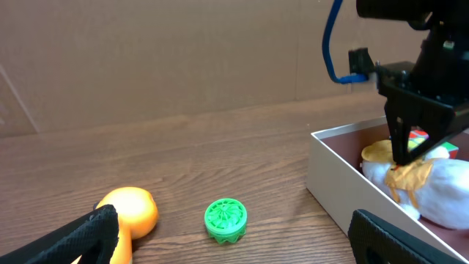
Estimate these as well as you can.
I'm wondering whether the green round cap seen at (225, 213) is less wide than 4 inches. Yep.
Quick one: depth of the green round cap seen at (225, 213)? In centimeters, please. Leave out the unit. 28.4
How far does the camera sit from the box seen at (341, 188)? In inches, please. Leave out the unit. 10.4
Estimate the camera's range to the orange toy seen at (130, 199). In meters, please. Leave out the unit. 0.271
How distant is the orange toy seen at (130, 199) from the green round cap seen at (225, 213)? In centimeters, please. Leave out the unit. 11.0
